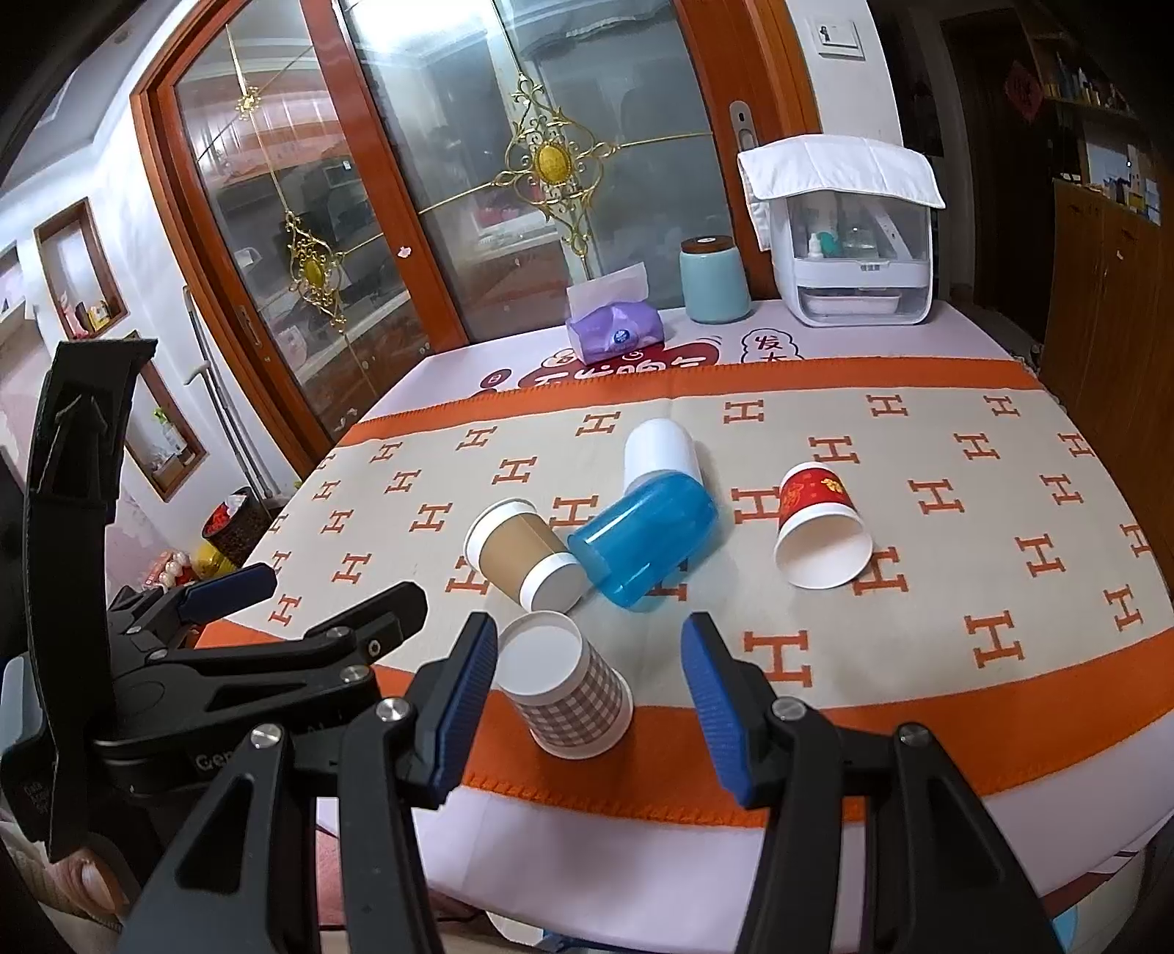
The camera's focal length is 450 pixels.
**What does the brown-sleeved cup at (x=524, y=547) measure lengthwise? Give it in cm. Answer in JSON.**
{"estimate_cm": 10.3}

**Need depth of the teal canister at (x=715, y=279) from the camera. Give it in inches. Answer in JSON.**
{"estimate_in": 24.8}

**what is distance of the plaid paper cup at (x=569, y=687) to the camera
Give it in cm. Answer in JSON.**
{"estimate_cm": 21.6}

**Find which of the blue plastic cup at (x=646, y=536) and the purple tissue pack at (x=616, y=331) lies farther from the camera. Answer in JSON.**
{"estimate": "purple tissue pack"}

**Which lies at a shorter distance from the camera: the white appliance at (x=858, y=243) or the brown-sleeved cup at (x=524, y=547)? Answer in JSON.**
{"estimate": "brown-sleeved cup"}

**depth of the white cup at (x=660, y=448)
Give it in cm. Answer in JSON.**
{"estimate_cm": 38.1}

